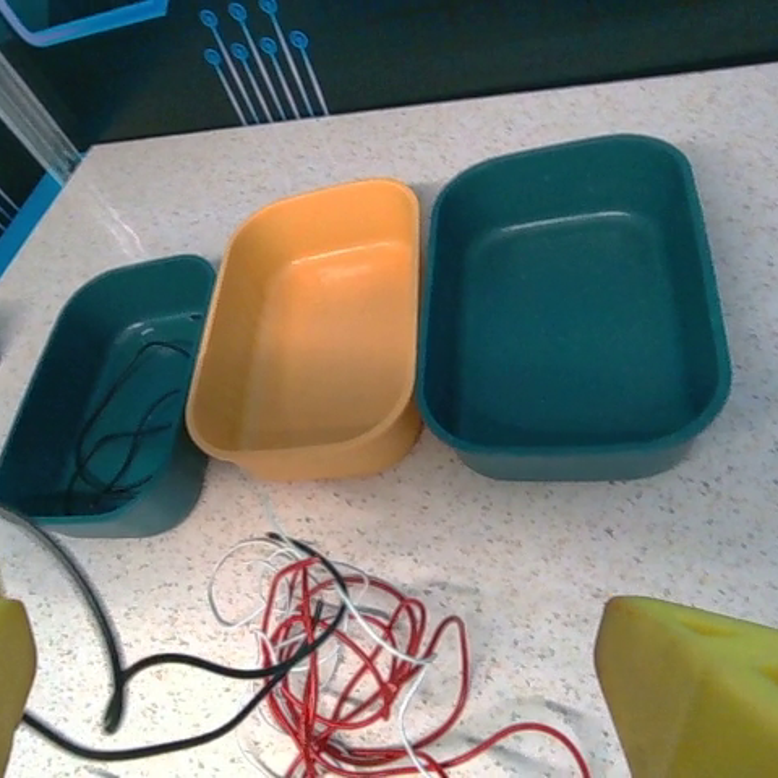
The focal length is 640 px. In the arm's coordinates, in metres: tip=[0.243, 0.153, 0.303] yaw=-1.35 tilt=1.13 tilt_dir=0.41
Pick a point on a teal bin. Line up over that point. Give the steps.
Teal bin: pixel (572, 357)
Spot straight below the gripper: below the image
Offset right in the image ≈ 0.079 m
Offset up in the image ≈ 0.244 m
Image right, in the arm's axes = (cos(yaw), sin(yaw)) = (cos(-1.35), sin(-1.35)) = (0.219, -0.976)
Image up, in the arm's axes = (-sin(yaw), cos(yaw)) = (0.976, 0.219)
Move = offset right · image right + offset up · image up = 0.079 · (0.219, -0.976) + 0.244 · (0.976, 0.219) = (0.255, -0.024) m
Target = tip + move = (0.243, 0.153) + (0.255, -0.024) = (0.498, 0.129) m
Length of the move = √(0.255² + (-0.024)²) = 0.256 m
Already lined up (within 0.02 m)? 0.256 ≥ 0.02, so no
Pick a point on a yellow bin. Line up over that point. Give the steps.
Yellow bin: pixel (307, 360)
Spot straight below the gripper: below the image
Offset right in the image ≈ -0.111 m
Offset up in the image ≈ 0.299 m
Image right, in the arm's axes = (cos(yaw), sin(yaw)) = (cos(-1.35), sin(-1.35)) = (0.219, -0.976)
Image up, in the arm's axes = (-sin(yaw), cos(yaw)) = (0.976, 0.219)
Move = offset right · image right + offset up · image up = -0.111 · (0.219, -0.976) + 0.299 · (0.976, 0.219) = (0.268, 0.174) m
Target = tip + move = (0.243, 0.153) + (0.268, 0.174) = (0.511, 0.327) m
Length of the move = √(0.268² + 0.174²) = 0.320 m
Already lined up (within 0.02 m)? 0.320 ≥ 0.02, so no
